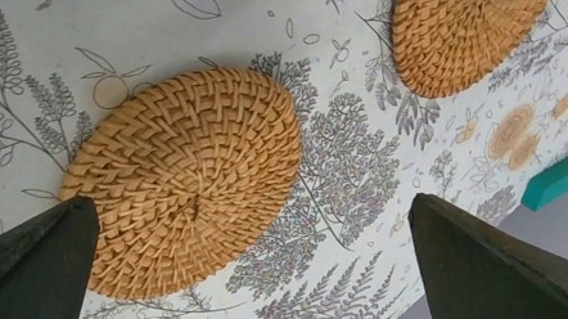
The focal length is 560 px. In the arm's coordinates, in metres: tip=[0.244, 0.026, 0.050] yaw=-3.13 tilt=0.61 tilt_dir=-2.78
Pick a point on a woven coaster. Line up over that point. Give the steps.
Woven coaster: at (184, 165)
Going straight down, the gripper lands at: (180, 123)
Offset right in the image: about 0.000 m
Offset up in the image: about -0.018 m
Image right, in the arm's axes = (cos(yaw), sin(yaw)) = (cos(-3.13), sin(-3.13)) = (-1.000, -0.012)
Image up, in the arm's axes = (-sin(yaw), cos(yaw)) = (0.012, -1.000)
Move = offset right * image right + offset up * image up = 0.000 * (-1.000, -0.012) + (-0.018) * (0.012, -1.000) = (0.000, 0.018) m
New position = tip + move = (0.244, 0.026) + (0.000, 0.018) = (0.244, 0.044) m
Distance to move = sqrt(0.000^2 + 0.018^2) = 0.018 m
Lined up already (within 0.02 m)? 0.018 < 0.02, so yes
